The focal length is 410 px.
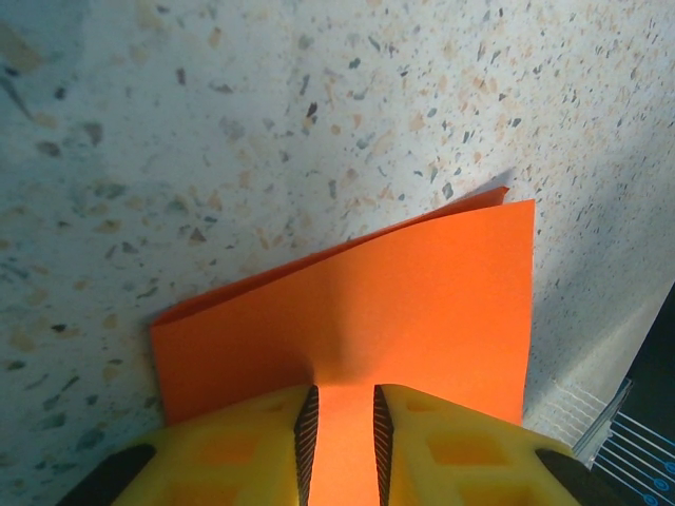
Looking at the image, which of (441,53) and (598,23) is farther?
(598,23)

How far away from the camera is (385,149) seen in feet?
0.255

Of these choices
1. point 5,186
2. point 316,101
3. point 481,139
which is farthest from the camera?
point 481,139

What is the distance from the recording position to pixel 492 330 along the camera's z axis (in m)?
0.130

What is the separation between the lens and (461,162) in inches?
3.77

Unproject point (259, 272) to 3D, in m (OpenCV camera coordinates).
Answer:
(-0.013, 0.003, 0.070)

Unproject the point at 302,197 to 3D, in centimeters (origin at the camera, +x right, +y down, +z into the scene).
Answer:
(-0.6, -0.9, 6.9)

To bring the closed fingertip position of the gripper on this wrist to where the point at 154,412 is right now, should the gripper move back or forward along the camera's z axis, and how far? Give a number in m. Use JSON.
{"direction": "back", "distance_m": 0.026}

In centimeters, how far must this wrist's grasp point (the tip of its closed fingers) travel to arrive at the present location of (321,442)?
1.4

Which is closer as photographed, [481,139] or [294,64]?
[294,64]

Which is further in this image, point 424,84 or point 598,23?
point 598,23

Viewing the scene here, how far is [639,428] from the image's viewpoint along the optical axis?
1.987 feet

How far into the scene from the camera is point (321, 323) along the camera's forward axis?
0.083 metres

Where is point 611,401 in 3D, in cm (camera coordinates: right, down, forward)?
(37.0, 20.1, 54.8)

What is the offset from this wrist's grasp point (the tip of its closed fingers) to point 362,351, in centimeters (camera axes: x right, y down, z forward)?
(0.4, -1.1, 0.2)

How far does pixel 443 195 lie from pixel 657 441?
721 millimetres

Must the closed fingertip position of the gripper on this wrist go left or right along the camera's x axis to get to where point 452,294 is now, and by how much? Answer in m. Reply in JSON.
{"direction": "right", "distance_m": 0.029}

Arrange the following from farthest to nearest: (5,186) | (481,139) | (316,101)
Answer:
(481,139), (316,101), (5,186)

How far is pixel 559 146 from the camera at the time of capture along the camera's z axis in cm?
12.6

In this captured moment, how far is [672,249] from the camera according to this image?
361 millimetres

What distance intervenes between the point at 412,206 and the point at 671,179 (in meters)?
0.246

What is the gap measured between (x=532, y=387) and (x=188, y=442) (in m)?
0.214

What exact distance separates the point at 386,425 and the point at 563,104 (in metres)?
0.102

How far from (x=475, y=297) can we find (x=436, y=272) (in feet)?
0.076

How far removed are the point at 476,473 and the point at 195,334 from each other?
46mm

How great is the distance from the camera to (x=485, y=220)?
10.7cm

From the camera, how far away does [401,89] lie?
0.243 ft
